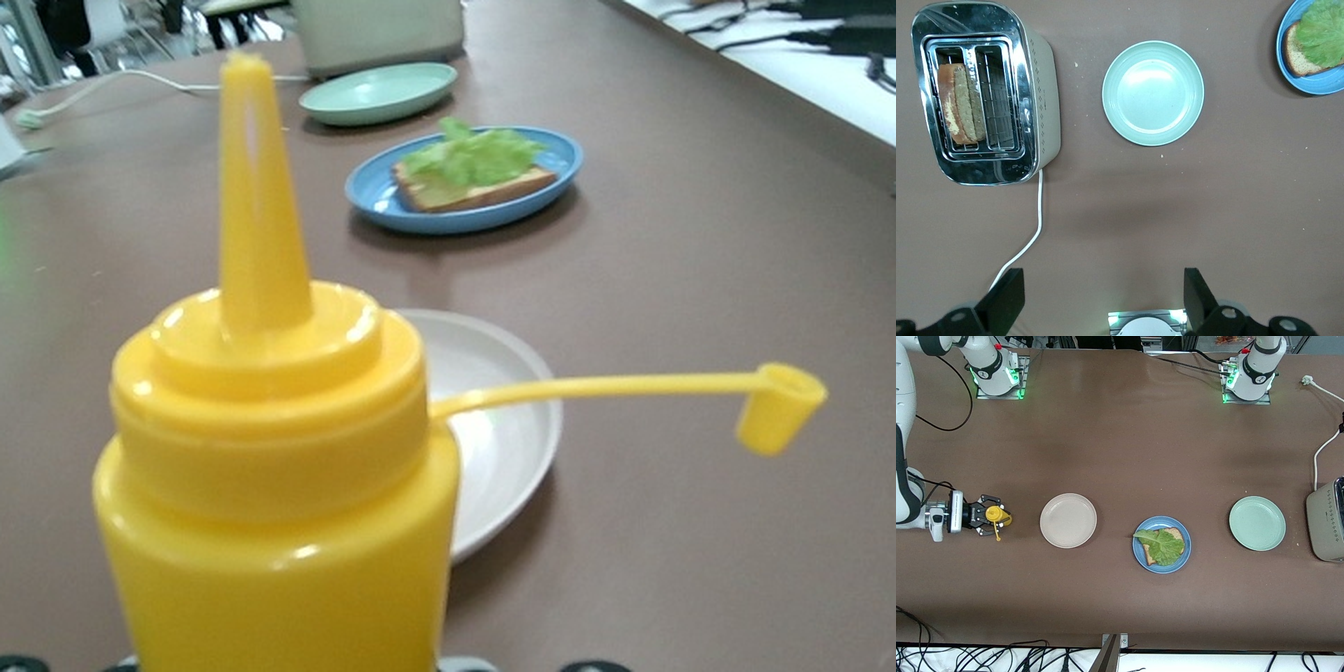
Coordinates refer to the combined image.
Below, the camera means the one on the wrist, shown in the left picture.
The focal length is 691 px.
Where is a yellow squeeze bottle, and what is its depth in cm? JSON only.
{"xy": [271, 550], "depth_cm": 7.5}
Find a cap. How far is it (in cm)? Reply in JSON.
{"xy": [778, 406], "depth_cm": 12.7}
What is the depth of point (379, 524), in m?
0.08
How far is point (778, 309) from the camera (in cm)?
38.7
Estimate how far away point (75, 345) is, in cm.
50.6
